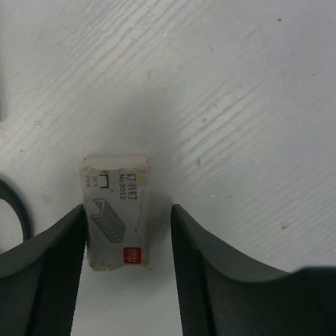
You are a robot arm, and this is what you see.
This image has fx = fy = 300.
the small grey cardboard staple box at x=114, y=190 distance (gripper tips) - 2.6 centimeters.
